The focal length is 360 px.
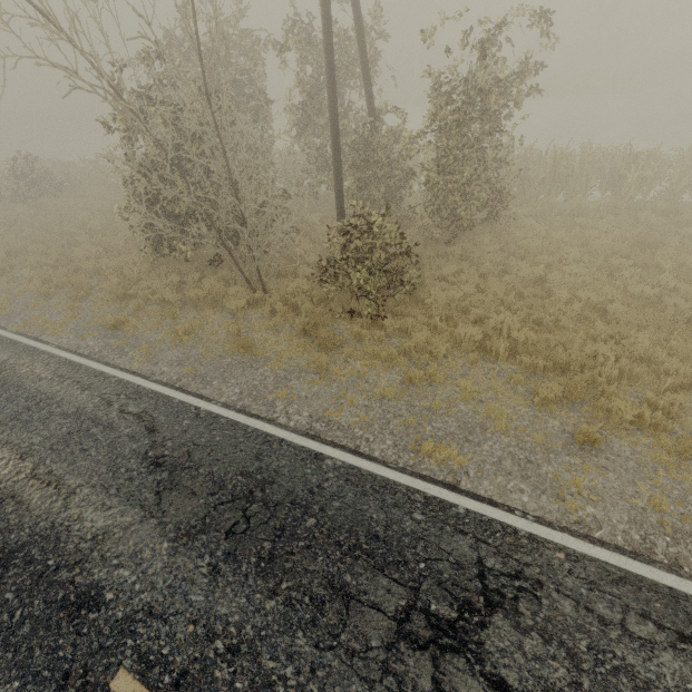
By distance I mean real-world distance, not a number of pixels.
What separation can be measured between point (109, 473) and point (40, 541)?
3.98 ft

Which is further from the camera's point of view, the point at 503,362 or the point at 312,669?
the point at 503,362

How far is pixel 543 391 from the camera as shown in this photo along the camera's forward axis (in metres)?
6.55

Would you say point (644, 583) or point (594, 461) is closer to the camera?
point (644, 583)

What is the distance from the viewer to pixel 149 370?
8604 millimetres

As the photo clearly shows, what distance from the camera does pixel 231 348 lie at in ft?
29.3

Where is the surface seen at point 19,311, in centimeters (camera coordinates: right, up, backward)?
(-1063, 112, -1168)

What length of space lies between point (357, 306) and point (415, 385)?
3029 mm

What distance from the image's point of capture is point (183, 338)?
929cm

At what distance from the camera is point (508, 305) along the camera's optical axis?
9265mm

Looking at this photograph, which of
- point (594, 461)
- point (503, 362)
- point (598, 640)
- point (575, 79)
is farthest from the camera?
point (575, 79)

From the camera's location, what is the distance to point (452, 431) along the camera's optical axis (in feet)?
21.1

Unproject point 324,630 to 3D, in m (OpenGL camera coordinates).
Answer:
(-0.25, -3.35, -4.17)

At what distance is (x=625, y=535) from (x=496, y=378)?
3.24m

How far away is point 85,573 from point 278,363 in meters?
4.74

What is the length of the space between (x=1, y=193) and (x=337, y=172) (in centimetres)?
2730

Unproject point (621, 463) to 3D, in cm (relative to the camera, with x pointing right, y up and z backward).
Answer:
(440, -187, -566)

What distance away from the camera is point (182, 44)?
14.1 m

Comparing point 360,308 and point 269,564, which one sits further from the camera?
point 360,308

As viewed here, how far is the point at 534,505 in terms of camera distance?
17.2 ft

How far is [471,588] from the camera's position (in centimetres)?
437

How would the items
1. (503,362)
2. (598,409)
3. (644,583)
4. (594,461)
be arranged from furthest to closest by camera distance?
1. (503,362)
2. (598,409)
3. (594,461)
4. (644,583)

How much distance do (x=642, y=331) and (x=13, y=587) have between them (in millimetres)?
12021
